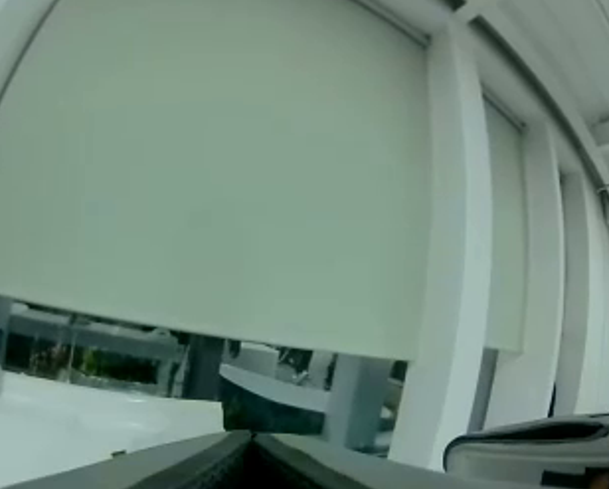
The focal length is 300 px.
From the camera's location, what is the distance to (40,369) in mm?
916

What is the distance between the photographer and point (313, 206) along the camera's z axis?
3.158 ft

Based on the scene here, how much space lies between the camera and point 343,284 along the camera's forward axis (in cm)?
98.1

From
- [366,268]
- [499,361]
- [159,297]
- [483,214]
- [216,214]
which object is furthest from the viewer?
[499,361]

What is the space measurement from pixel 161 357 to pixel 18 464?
0.996 metres

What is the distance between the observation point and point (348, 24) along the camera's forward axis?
1216 millimetres

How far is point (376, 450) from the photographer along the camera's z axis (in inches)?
51.96

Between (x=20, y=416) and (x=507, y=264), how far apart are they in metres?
2.113

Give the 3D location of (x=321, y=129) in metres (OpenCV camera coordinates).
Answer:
(0.064, -0.396, 1.027)

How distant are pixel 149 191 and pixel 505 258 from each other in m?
1.807

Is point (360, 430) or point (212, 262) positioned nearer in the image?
point (212, 262)

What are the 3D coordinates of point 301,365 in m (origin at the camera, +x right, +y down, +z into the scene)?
(-0.003, 0.653, 1.542)

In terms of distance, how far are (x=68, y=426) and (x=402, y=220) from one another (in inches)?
46.91

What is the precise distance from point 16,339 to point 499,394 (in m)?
2.722

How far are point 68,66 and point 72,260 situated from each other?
576 millimetres

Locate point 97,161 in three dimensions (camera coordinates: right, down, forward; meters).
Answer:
(-0.526, -0.236, 0.659)

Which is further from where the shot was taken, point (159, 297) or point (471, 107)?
point (471, 107)

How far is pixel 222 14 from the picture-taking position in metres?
0.910

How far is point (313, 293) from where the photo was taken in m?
0.921

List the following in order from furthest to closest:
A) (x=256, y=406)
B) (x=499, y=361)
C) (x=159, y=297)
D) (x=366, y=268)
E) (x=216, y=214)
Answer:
(x=499, y=361)
(x=256, y=406)
(x=366, y=268)
(x=216, y=214)
(x=159, y=297)

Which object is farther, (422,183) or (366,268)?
(422,183)

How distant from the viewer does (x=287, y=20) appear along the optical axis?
104.6 centimetres

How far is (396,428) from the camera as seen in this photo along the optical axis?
1065mm
